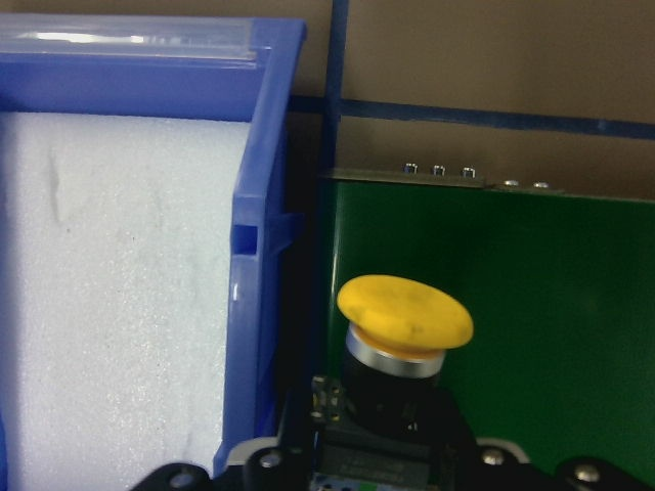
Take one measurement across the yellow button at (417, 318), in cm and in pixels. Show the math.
Actual size ≈ 4.0 cm
Opposite edges: (338, 302), (472, 329)
Apparent size = √((472 − 338)² + (329 − 302)²) = 137 px
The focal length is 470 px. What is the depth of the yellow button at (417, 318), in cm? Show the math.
Distance = focal length × actual size / apparent size = 470 × 4.0 / 137 = 13.7 cm
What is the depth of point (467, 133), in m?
0.29
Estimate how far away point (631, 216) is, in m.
0.23
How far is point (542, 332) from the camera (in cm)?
23.4
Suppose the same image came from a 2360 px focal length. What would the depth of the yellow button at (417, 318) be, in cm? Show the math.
Distance = focal length × actual size / apparent size = 2360 × 4.0 / 137 = 68.9 cm
